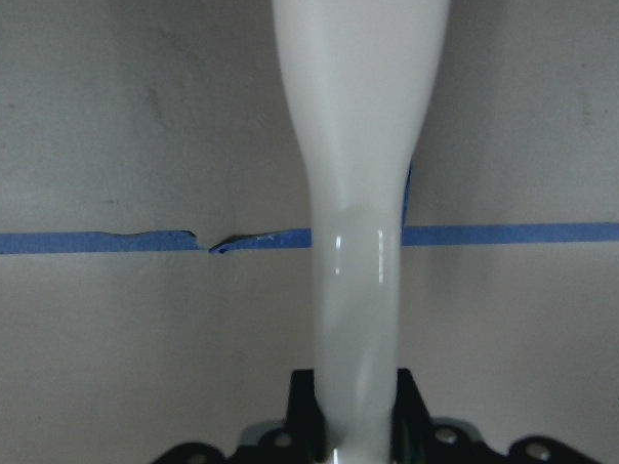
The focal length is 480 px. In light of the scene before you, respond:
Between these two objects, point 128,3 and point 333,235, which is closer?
point 333,235

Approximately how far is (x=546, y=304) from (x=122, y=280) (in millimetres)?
200

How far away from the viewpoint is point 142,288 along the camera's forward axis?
21.2 cm

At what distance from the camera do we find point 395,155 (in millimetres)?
119

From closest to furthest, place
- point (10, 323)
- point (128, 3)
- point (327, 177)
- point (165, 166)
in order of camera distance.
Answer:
point (327, 177) < point (128, 3) < point (165, 166) < point (10, 323)

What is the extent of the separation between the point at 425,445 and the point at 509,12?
141mm

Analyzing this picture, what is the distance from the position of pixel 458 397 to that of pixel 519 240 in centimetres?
10.4

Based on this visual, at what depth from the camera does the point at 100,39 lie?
6.23 inches

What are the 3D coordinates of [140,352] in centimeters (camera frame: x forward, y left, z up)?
(23.1, 8.1, -5.8)

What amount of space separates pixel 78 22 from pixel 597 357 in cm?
28.7

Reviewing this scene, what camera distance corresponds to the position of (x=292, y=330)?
23.0 centimetres

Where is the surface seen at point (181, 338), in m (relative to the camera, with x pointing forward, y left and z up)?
(0.228, 0.061, -0.051)

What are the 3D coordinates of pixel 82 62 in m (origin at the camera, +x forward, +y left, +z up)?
(0.162, 0.077, 0.058)

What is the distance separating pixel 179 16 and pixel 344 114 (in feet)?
0.259

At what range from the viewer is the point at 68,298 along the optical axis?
0.695 feet

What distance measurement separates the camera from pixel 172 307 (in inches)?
8.60

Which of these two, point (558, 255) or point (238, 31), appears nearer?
point (238, 31)

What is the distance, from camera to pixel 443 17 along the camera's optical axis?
0.124m

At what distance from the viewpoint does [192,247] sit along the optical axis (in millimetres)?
202

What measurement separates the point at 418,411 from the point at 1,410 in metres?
0.226

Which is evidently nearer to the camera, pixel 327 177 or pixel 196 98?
pixel 327 177

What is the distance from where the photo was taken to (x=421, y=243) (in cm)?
20.8

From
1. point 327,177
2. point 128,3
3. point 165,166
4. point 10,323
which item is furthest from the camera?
point 10,323
